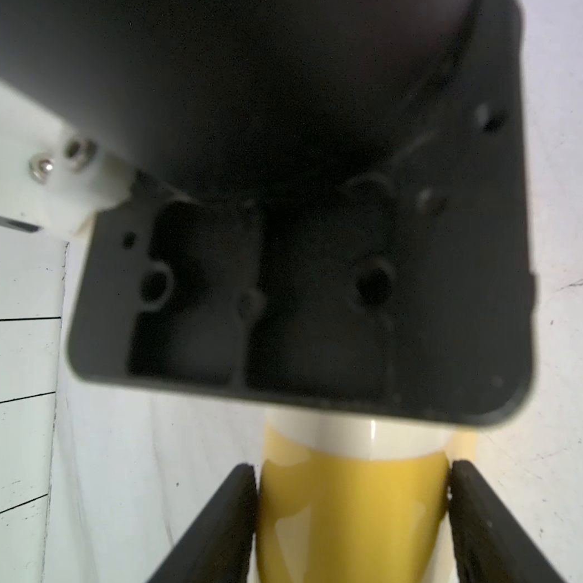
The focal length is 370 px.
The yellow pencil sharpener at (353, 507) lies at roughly 7 cm from the camera.
